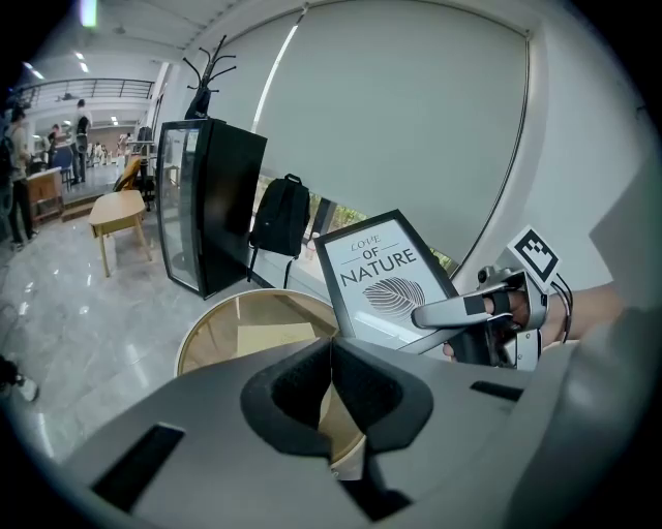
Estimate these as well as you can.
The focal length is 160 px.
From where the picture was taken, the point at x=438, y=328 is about 152 mm away.
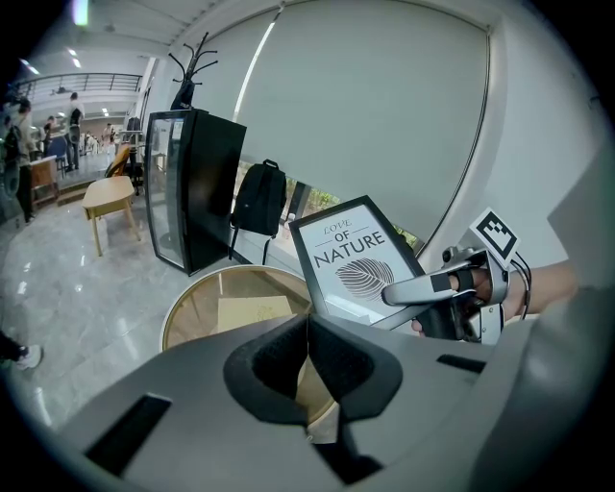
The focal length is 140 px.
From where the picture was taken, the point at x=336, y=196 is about 903 mm away.
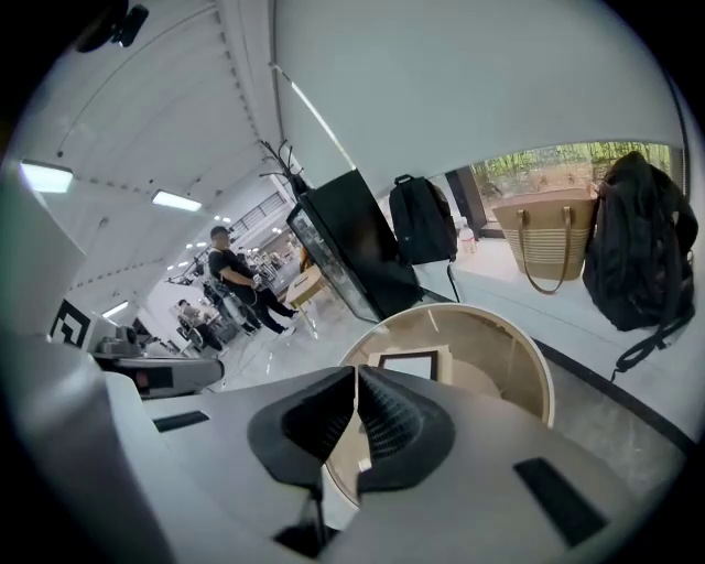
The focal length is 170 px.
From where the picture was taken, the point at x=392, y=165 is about 930 mm away.
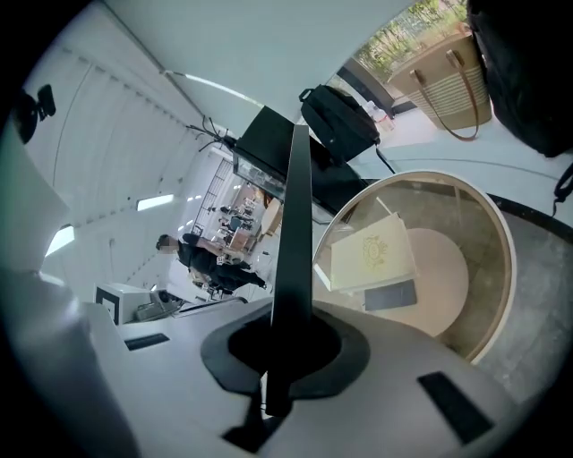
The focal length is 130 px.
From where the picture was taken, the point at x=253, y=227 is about 4503 mm away.
